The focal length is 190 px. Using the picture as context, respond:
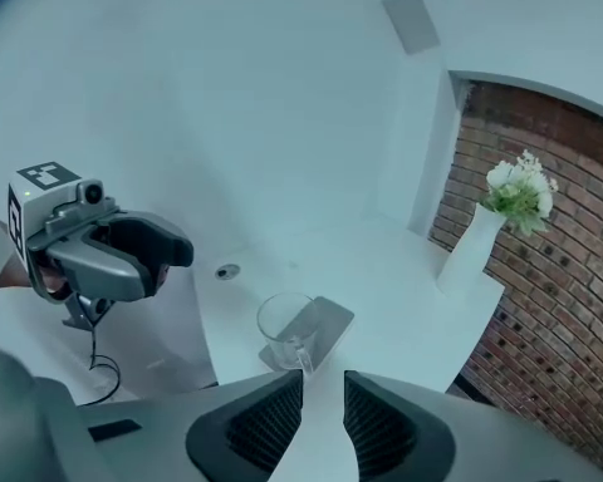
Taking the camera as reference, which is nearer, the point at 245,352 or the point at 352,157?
the point at 245,352

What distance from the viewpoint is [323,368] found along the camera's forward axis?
0.777ft

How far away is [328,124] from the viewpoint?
0.54 meters

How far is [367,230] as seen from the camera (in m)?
0.67

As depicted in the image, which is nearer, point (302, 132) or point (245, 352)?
point (245, 352)

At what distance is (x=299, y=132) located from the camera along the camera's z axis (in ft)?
1.68

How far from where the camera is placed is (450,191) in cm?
66.2

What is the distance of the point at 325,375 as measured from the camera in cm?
22.8

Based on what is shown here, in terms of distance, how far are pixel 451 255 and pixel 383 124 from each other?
1.712 feet

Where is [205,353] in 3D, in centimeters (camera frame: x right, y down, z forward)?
(-40.2, 43.7, 65.0)

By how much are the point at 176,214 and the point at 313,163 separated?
40.5 cm

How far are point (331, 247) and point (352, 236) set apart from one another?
11.4cm

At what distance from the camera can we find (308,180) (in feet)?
1.94

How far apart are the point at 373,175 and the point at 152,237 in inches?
28.77

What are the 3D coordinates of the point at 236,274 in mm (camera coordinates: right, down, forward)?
(-159, 78, 452)

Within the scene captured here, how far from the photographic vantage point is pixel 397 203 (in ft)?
2.34

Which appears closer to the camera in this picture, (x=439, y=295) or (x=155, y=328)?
(x=439, y=295)
